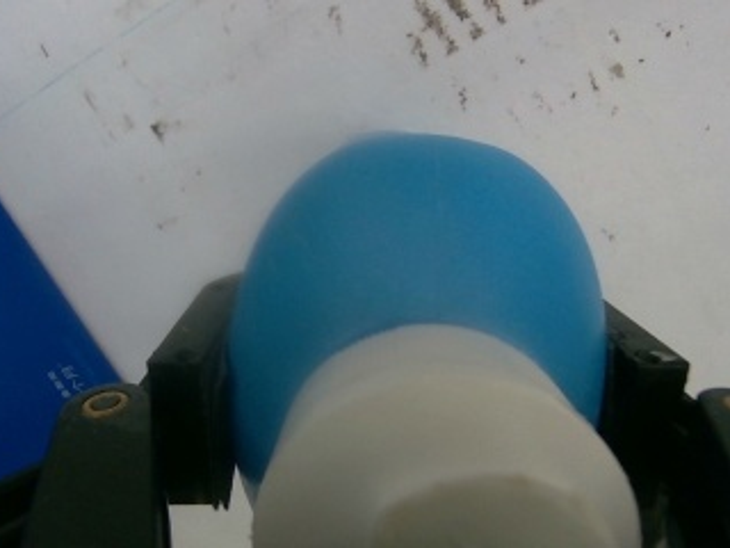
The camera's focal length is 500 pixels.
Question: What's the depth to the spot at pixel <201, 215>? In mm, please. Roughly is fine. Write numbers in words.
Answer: two hundred twenty-three millimetres

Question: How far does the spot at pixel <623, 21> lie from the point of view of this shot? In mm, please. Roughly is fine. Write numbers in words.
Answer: two hundred three millimetres

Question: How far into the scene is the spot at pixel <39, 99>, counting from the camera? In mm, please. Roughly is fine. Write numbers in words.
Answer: two hundred eleven millimetres

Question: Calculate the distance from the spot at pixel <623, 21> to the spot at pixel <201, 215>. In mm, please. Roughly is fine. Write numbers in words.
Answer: one hundred ninety-five millimetres

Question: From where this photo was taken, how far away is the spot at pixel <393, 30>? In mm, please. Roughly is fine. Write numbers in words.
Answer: two hundred four millimetres

